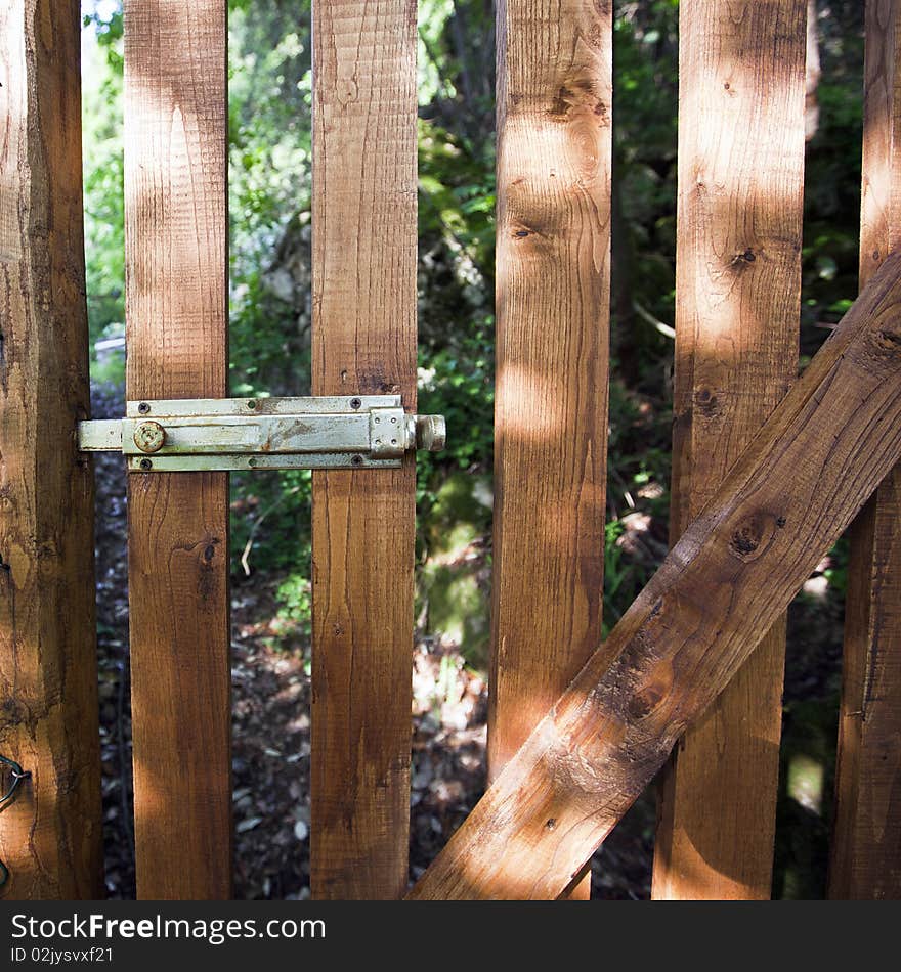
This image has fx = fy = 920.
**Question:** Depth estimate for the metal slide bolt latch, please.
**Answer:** 0.626m.

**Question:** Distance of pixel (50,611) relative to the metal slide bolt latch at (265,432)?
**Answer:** 0.193m.

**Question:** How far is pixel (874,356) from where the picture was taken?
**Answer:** 0.618m.

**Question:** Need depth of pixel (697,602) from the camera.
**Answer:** 0.615m.

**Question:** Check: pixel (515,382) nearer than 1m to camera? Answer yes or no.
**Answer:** Yes.

